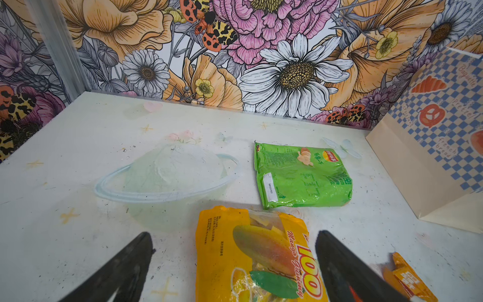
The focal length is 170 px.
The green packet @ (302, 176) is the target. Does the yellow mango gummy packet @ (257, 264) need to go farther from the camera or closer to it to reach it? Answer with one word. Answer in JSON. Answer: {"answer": "farther"}
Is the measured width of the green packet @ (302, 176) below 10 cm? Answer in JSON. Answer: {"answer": false}
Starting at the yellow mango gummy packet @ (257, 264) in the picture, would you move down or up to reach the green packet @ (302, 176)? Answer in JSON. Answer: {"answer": "up"}
